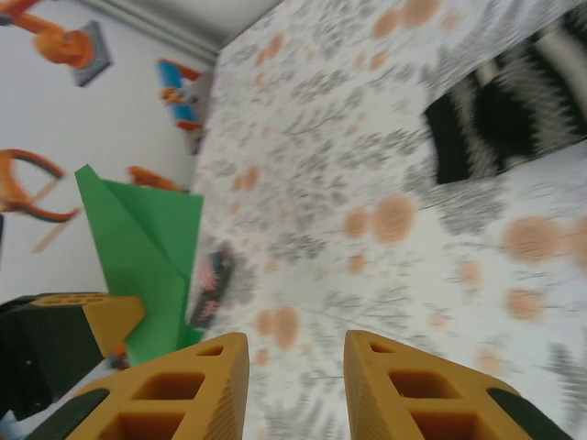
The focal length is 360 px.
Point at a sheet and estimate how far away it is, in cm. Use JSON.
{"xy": [465, 270], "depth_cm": 24.7}
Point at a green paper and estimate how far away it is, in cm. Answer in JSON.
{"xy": [143, 228], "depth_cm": 25.3}
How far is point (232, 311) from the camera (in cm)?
49.2
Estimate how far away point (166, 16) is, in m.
0.722
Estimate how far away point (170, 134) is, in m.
0.751
